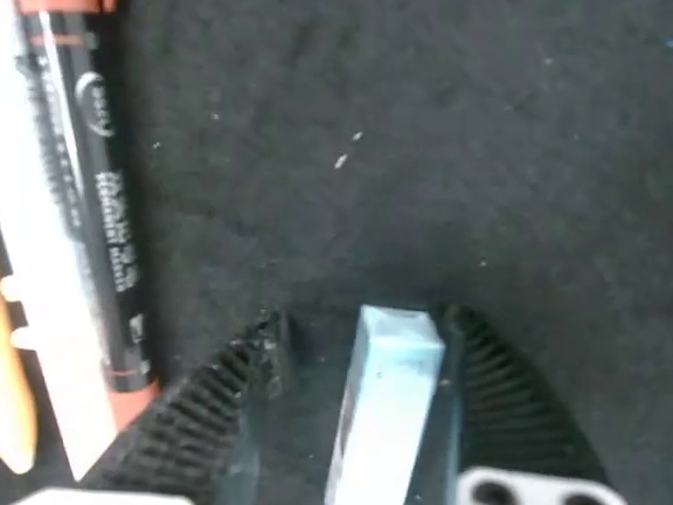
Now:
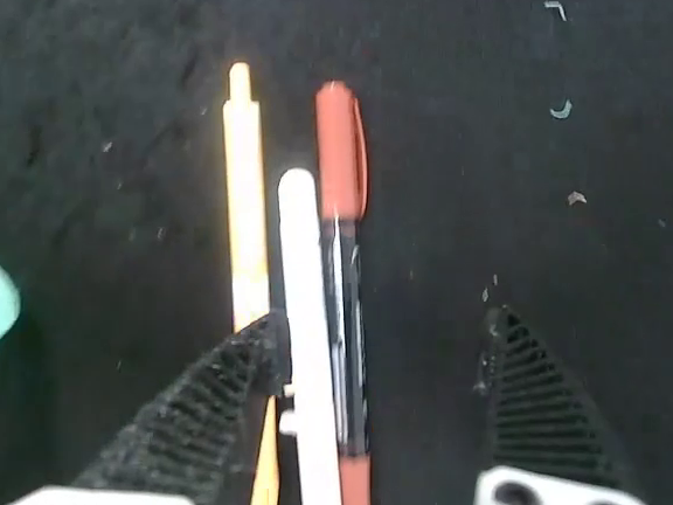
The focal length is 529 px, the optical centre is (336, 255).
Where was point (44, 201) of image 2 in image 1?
out of view
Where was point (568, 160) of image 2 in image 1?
out of view
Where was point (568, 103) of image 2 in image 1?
out of view
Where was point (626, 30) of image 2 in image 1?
out of view
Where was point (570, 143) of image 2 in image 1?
out of view
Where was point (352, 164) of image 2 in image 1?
out of view
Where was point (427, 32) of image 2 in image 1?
out of view
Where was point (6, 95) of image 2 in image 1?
out of view
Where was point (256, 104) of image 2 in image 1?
out of view
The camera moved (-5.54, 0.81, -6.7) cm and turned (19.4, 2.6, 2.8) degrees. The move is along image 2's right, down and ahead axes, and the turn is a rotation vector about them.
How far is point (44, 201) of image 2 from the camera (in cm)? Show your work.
Match in image 1: out of view, so can't triangulate
Depth by eye ≈ 16.7 cm
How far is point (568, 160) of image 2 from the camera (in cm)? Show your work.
Match in image 1: out of view, so can't triangulate
Depth by eye ≈ 18.2 cm
